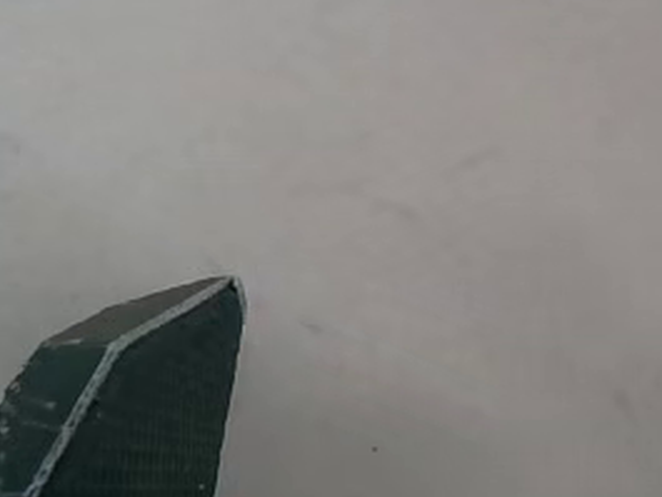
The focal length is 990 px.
**I want to know how far point <163, 81> is from the camera. Report lengths in cm.**
14.5 cm

**I want to know how far point <31, 365> is from the camera. Report lengths in cm.**
7.6 cm

**I want to know how far point <593, 385> is from the camera. Report lengths in cm.**
11.4 cm

**I want to know how far point <103, 255> is from the camera. Report lengths in cm.**
12.6 cm

